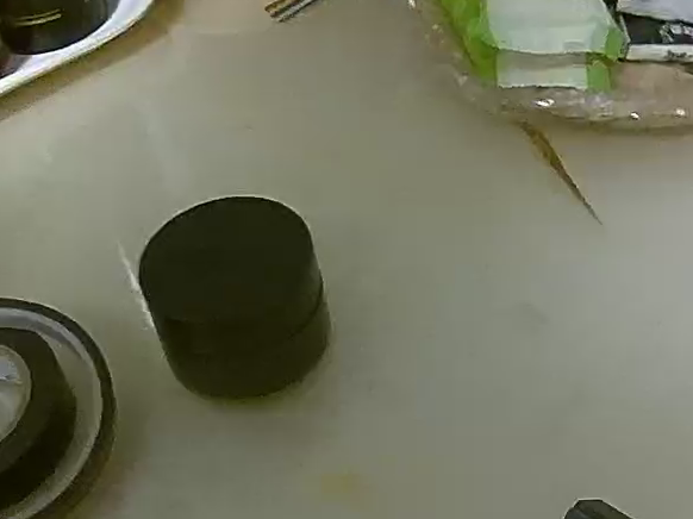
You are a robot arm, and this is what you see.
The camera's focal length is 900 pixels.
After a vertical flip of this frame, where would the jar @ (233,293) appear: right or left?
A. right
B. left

B. left

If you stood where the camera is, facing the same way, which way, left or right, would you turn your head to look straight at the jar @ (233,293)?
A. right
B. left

B. left

